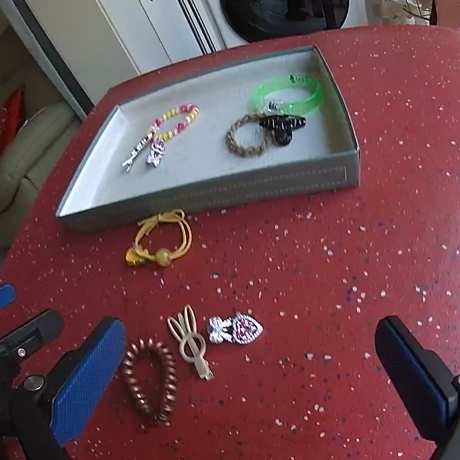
- So which is further, the grey tray at pixel [209, 195] or the beige bunny clip at pixel [190, 344]?
= grey tray
- How wide should I open the fingers to get around the sparkly fish clip at pixel [236, 329]? Measure in millimeters. Digits only.
= 19
- What length does the sparkly fish clip at pixel [236, 329] have? Measure in millimeters. Digits only.
= 34
- How far is the sparkly fish clip at pixel [236, 329] from where the picture was taken? Measure in millimeters. Digits only.
= 176
- What distance is there between the beige bunny clip at pixel [190, 344] and the grey tray at pixel [209, 195]? Measure in millimeters. Digits only.
= 112
